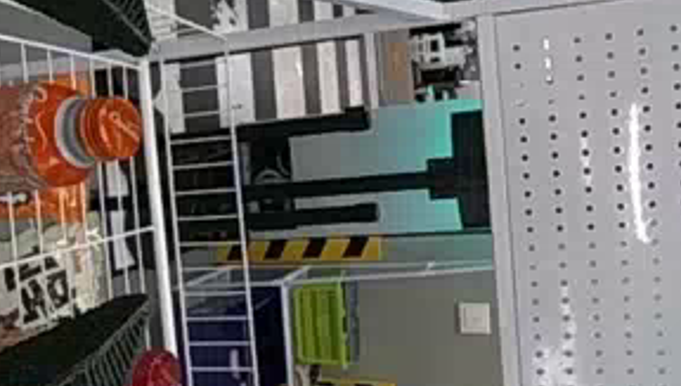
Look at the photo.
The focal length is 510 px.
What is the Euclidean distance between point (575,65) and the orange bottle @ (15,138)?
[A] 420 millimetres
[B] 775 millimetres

A

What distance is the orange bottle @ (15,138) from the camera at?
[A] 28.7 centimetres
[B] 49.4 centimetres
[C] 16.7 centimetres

A

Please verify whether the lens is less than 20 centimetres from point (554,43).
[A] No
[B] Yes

A

